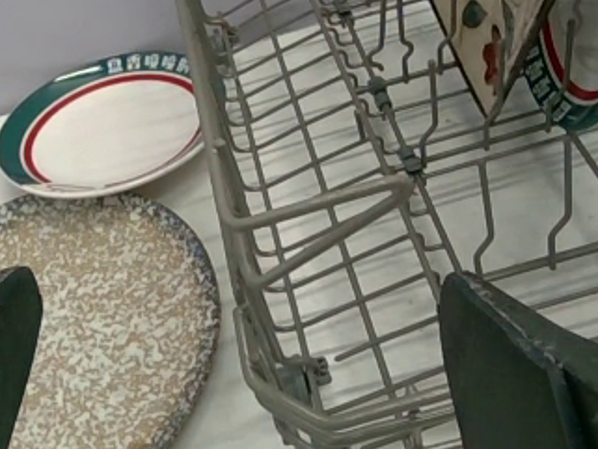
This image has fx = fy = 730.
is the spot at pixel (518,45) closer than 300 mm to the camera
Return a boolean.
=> False
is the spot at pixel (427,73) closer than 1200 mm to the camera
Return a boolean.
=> True
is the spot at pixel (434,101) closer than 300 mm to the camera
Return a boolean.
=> False
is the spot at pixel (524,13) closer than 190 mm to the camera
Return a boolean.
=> False
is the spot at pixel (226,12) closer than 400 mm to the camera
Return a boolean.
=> False
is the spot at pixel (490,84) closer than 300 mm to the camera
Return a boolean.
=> False
